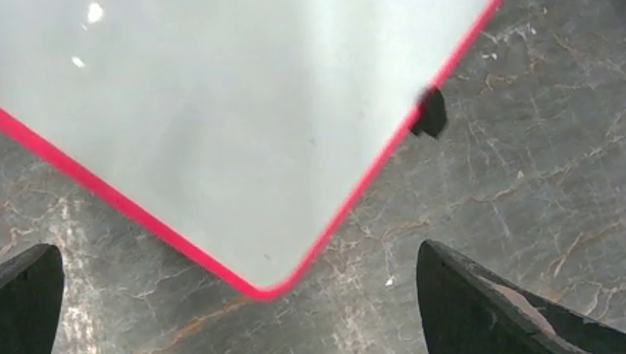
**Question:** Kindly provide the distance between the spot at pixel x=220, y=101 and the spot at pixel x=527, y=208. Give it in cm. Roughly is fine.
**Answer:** 22

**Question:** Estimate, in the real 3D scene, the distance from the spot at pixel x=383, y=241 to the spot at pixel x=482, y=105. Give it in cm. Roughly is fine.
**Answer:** 10

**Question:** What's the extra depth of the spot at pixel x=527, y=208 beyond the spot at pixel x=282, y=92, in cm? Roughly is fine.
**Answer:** 11

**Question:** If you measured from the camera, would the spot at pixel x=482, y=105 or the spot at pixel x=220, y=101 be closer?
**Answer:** spot at pixel x=220, y=101

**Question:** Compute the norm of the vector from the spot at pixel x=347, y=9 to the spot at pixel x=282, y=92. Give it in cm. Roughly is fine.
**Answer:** 5

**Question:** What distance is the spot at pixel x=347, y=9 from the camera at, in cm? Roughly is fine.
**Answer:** 30

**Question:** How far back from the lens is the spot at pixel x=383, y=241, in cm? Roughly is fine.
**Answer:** 37

